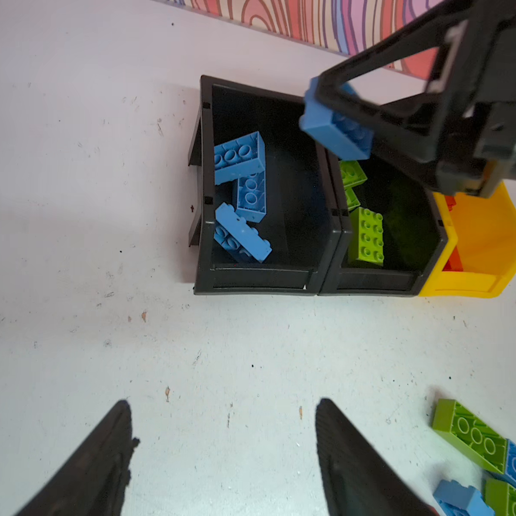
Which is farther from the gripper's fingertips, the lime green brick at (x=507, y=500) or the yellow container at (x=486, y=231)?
The yellow container.

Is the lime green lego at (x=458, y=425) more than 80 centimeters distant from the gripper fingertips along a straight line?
No.

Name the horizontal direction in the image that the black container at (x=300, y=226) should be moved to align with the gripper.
Left.

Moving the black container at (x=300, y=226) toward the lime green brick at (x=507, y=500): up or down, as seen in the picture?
Down.

